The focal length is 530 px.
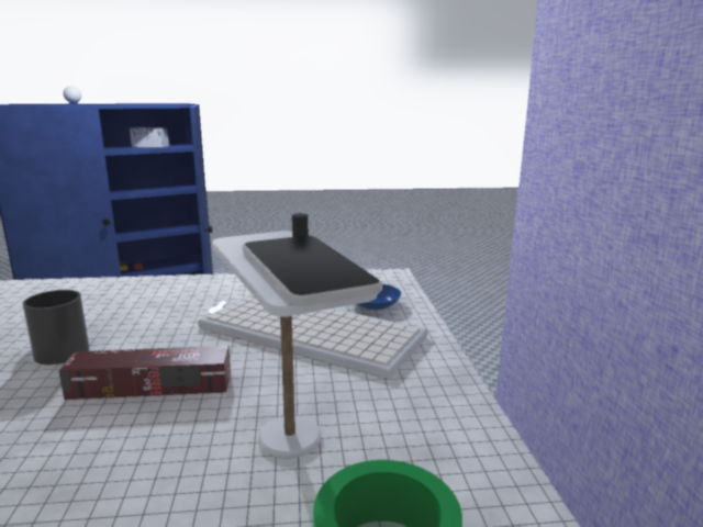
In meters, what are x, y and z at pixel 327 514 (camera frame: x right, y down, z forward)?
(-0.016, 0.175, 0.371)

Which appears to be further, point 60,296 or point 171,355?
point 60,296

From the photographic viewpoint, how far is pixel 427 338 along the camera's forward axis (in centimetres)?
74.1

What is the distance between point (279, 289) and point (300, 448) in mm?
189

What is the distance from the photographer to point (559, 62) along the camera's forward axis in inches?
33.37

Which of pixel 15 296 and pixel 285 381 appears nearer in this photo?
pixel 285 381

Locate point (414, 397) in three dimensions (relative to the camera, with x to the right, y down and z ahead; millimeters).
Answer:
(71, 151, 598)

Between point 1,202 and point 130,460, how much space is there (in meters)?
1.795

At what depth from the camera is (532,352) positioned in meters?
0.975

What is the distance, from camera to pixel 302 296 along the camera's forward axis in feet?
1.208

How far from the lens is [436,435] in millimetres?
534

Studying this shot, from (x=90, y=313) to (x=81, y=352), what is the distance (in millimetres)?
219

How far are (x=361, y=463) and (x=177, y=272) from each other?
6.665ft

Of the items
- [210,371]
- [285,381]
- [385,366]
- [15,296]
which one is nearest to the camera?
[285,381]

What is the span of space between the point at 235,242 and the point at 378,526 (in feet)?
0.937

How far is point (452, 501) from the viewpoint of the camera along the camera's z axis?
1.259ft

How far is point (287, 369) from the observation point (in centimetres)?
49.6

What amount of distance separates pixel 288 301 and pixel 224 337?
0.390m

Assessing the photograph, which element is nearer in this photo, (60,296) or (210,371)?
(210,371)

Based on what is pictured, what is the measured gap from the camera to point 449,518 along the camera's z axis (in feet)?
1.207

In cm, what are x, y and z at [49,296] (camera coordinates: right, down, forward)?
(-39.4, 4.4, 69.5)

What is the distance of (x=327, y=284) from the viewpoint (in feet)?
1.274

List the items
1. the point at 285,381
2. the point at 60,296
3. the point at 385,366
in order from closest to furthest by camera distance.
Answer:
the point at 285,381 → the point at 385,366 → the point at 60,296
